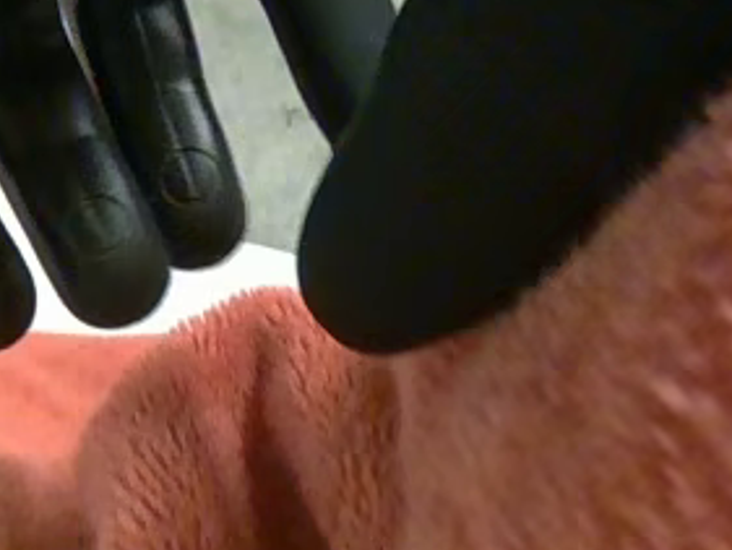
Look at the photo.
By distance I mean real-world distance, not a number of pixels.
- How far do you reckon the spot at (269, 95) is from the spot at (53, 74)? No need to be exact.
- About 68 cm apart.
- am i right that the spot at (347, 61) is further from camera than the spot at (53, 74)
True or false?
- True
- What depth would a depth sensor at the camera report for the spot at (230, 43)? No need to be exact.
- 76 cm, roughly.
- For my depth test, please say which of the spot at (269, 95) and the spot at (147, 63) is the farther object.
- The spot at (269, 95), by depth.
